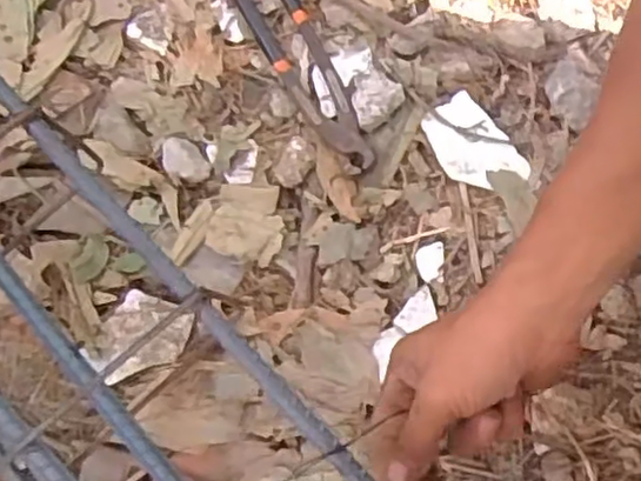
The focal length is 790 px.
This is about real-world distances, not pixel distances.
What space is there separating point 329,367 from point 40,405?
0.673ft

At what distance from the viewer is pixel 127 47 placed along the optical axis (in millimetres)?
630

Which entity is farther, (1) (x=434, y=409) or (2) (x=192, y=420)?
(2) (x=192, y=420)

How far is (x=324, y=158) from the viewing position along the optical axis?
0.584m

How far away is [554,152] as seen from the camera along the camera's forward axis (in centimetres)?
56.7

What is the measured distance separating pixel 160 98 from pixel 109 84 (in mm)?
44

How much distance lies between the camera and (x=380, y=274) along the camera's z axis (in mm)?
577

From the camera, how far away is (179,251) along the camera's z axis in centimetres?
58.7

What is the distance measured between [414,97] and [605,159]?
23.4cm

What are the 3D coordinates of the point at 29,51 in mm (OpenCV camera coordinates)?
(-222, -147, 627)

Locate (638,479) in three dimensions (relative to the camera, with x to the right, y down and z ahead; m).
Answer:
(0.209, 0.157, 0.513)

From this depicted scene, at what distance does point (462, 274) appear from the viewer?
55.8 centimetres

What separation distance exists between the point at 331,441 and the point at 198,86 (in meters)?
0.322

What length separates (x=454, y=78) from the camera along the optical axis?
1.909 ft

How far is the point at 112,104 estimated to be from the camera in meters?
0.624

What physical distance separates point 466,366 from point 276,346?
0.606 feet

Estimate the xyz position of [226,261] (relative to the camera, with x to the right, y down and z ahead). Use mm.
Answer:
(-66, 14, 580)

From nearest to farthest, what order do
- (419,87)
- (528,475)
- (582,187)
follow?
1. (582,187)
2. (528,475)
3. (419,87)

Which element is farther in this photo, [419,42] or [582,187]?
[419,42]

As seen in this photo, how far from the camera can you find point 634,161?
0.371m

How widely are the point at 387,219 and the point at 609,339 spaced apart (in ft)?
0.587

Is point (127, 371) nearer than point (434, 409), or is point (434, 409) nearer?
point (434, 409)

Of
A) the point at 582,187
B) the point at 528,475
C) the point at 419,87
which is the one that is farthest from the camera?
the point at 419,87
